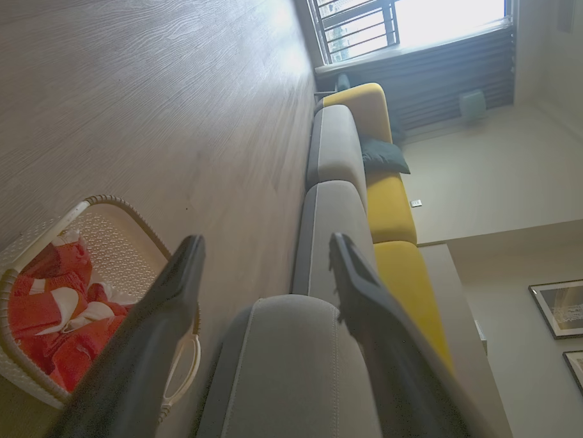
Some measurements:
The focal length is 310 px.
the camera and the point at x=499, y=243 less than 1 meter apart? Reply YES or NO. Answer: NO
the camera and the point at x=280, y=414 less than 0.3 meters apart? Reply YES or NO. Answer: NO
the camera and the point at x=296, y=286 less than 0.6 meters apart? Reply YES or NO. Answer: NO
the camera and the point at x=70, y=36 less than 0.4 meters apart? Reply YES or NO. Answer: NO
